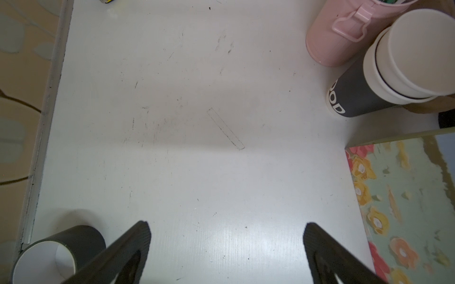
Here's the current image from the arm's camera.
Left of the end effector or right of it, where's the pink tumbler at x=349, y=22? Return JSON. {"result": "right"}
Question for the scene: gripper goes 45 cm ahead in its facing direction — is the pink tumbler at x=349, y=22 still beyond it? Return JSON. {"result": false}
